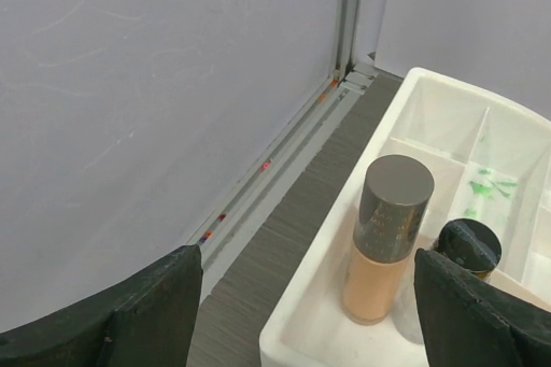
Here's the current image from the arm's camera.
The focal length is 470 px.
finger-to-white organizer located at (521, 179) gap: 10.1 inches
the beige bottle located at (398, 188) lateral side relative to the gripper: Right
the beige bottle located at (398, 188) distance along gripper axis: 2.0 inches
